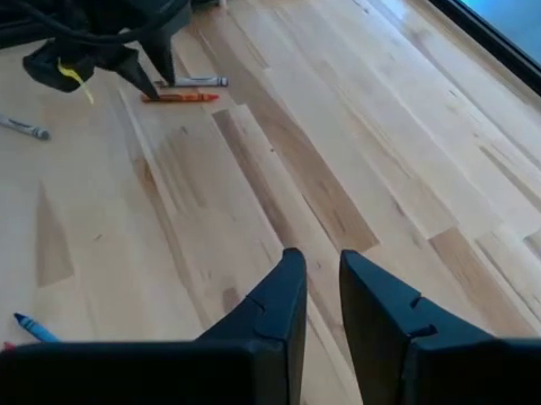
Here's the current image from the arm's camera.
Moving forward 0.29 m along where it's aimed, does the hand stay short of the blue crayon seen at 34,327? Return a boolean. false
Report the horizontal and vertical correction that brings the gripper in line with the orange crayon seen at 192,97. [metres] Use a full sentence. In the plane at right angles to the fingers, the tool must move to align with the orange crayon seen at 192,97 by 0.135 m left and 0.020 m up.
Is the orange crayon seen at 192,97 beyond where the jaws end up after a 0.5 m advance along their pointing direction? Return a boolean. false
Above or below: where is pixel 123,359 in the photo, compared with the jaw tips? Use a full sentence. In the photo, pixel 123,359 is below the jaw tips.
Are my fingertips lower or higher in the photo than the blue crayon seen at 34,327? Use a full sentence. The fingertips are higher in the photo.
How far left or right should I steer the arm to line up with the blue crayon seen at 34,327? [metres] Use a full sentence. Taken left-right from the claw, the blue crayon seen at 34,327 is located 0.224 m left.
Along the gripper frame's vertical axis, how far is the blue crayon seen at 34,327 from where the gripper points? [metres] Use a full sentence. The up/down offset of the blue crayon seen at 34,327 from the tool axis, in the end effector's frame, is 0.146 m down.
